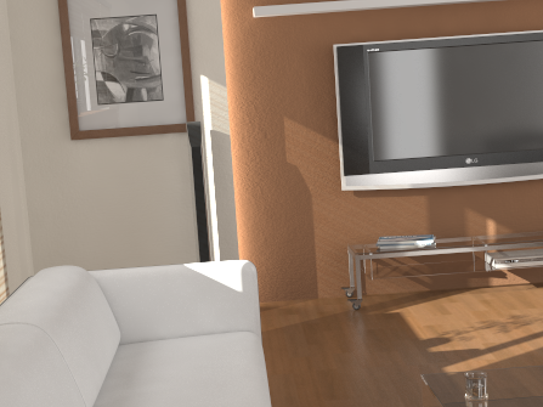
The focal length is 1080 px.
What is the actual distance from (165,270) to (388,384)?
1174mm

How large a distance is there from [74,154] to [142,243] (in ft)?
2.16

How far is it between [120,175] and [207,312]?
222 cm

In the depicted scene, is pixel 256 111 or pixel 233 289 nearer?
pixel 233 289

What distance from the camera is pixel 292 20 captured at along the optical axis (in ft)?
21.5

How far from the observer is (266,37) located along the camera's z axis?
6.56m

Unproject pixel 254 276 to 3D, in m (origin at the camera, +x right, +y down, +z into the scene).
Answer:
(-0.07, 0.29, 4.33)

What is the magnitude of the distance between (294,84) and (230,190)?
0.78 m

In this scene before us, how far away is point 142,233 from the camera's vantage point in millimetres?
6409

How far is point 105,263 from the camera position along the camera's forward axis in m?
6.42

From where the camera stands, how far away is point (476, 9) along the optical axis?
6.59 metres

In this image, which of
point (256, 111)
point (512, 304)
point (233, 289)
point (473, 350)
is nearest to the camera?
point (233, 289)

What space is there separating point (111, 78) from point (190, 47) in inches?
19.4

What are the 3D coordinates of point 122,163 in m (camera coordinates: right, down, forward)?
(-0.88, -0.24, 6.36)

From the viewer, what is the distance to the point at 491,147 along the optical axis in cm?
659

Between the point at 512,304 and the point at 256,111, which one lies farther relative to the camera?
the point at 256,111

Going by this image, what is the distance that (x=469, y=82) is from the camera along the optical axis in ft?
21.5

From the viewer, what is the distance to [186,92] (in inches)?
248

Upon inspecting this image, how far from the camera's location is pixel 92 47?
6270 mm

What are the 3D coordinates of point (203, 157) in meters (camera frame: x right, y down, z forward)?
(-0.39, -0.26, 6.17)

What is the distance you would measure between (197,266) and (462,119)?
2.79m

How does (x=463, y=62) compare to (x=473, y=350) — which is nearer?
(x=473, y=350)

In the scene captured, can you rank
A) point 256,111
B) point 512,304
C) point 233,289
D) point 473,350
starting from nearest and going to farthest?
point 233,289
point 473,350
point 512,304
point 256,111
